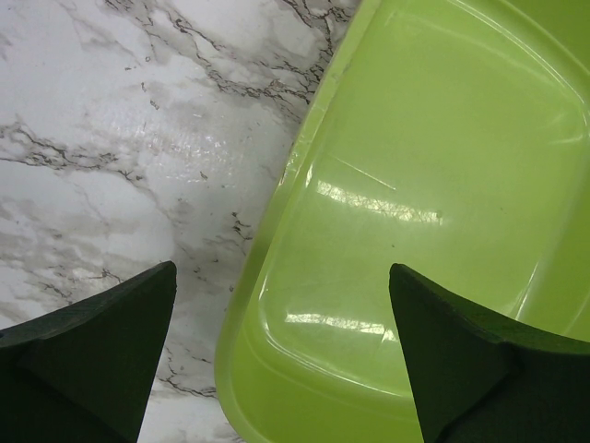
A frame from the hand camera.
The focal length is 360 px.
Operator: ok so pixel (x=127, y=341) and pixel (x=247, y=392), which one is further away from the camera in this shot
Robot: pixel (x=247, y=392)
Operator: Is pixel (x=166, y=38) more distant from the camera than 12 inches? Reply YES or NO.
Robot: NO
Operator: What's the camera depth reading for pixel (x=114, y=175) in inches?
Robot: 9.1
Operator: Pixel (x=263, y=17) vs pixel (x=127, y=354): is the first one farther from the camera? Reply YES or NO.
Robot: YES
